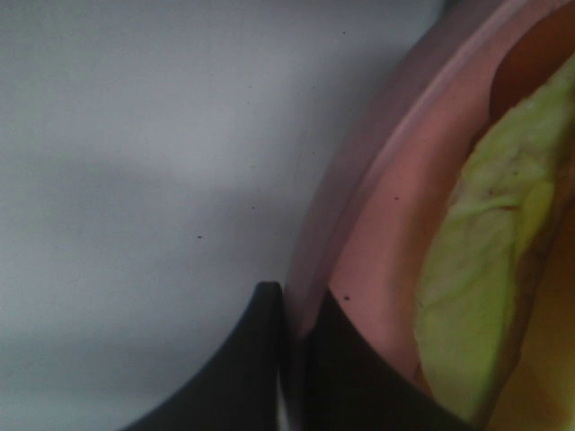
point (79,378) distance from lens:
18.9 cm
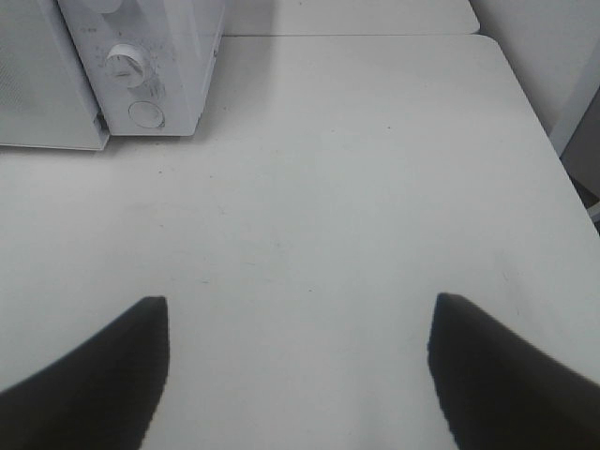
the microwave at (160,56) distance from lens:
44.8 cm
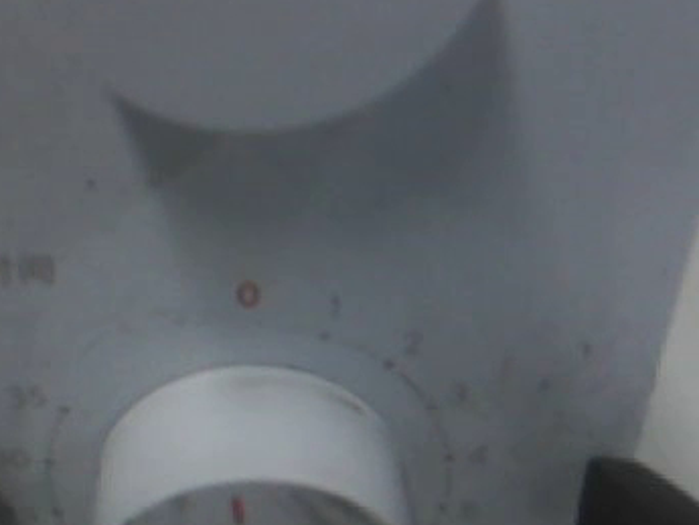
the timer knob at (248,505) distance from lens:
10.4 cm
